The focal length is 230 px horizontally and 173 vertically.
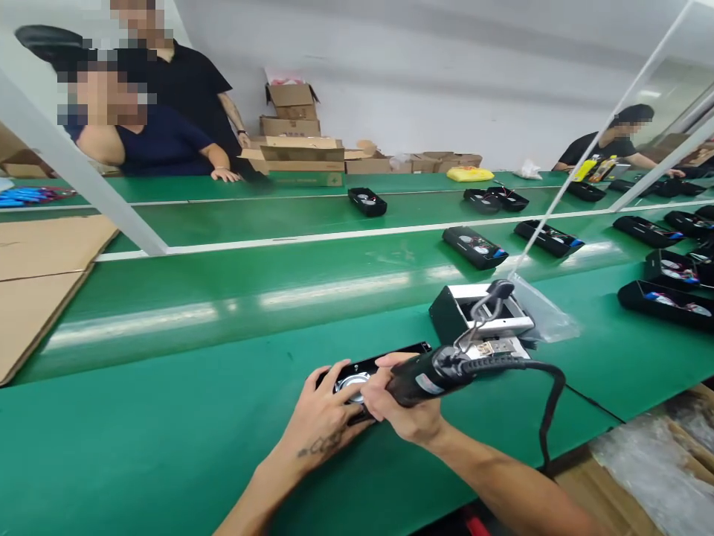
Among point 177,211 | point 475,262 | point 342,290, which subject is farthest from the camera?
point 177,211

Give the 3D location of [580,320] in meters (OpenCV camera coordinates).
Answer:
(0.588, 0.183, 0.549)

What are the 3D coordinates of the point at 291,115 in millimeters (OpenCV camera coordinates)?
(-584, -1852, 2224)

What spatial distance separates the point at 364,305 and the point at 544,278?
1.952 ft

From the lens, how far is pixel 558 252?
0.78 m

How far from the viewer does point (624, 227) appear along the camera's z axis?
0.92m

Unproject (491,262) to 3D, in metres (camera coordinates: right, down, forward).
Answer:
(0.436, -0.024, 0.709)

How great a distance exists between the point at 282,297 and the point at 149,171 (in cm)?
131.4

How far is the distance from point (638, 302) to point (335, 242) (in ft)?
2.88

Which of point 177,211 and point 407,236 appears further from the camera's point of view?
point 177,211

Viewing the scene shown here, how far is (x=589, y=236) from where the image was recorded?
3.258 feet

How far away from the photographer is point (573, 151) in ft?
5.49

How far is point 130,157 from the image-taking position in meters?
1.30

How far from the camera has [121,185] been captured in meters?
1.31

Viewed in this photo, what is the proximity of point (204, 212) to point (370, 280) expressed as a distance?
2.845ft

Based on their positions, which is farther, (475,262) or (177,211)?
(177,211)

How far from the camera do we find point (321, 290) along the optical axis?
2.072 feet

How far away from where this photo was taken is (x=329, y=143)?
1192 mm

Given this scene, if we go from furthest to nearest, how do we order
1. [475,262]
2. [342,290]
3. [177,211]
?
[177,211], [475,262], [342,290]

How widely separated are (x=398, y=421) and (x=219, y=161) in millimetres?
1601

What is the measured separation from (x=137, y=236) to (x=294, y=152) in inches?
26.92

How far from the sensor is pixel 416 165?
2.84 m

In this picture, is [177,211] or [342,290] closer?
[342,290]
